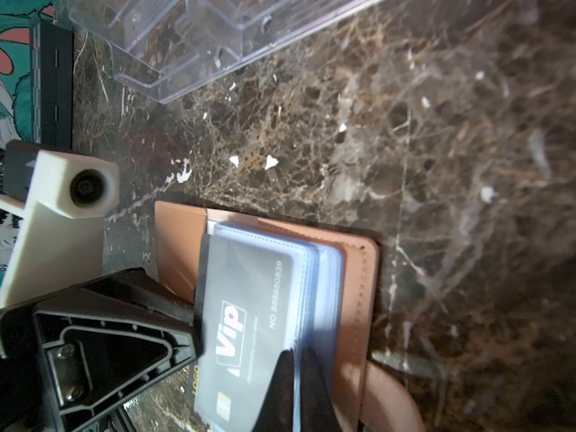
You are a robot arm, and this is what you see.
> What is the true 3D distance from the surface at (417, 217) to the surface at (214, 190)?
Approx. 11.3 cm.
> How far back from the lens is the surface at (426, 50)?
Approx. 7.3 cm.
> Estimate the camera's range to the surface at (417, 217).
Approx. 7.5 cm.
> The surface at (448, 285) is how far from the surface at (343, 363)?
Approx. 4.5 cm.
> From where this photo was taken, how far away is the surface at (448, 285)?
Approx. 7.0 cm.
